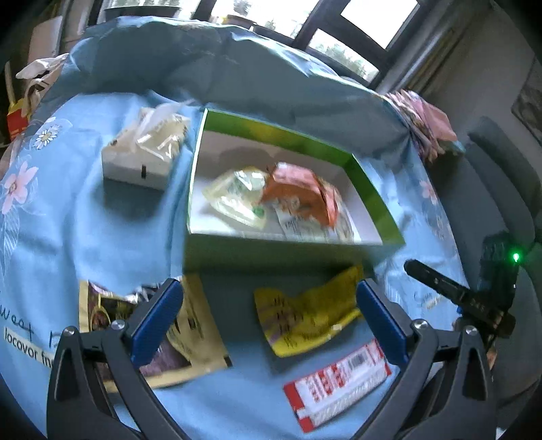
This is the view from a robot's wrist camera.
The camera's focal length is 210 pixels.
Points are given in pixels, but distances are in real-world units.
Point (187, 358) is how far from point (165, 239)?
About 4.5 inches apart.

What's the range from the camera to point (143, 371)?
I'd say 4.0 inches.

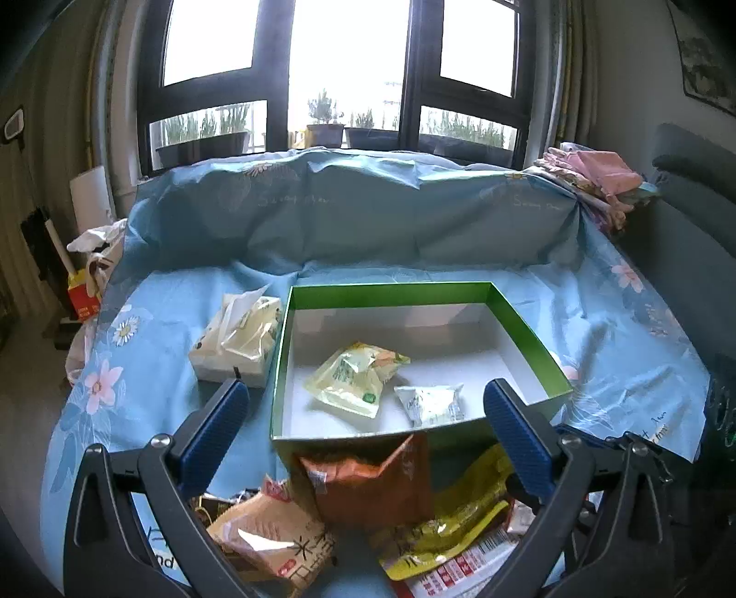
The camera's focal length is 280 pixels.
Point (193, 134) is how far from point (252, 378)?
About 48.8 inches apart.

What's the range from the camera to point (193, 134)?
I'd say 36.1 inches.

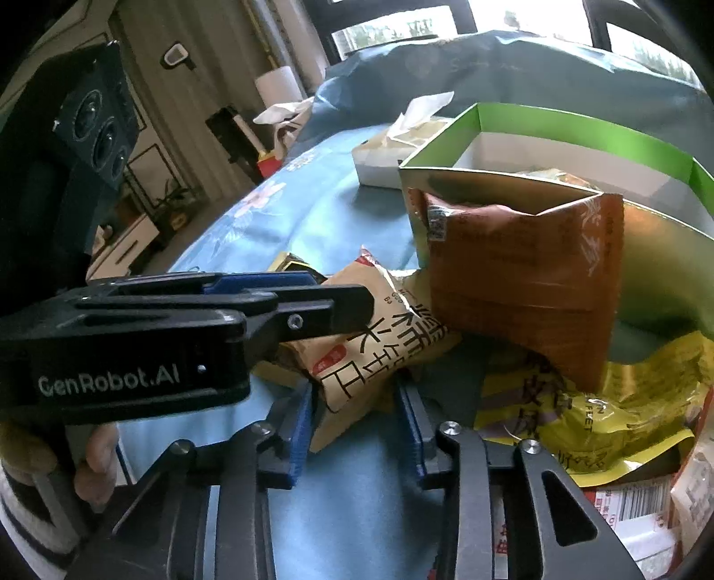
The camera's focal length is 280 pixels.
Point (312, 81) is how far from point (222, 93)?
About 21.6 inches apart.

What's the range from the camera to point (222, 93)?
I'd say 41.2 inches.

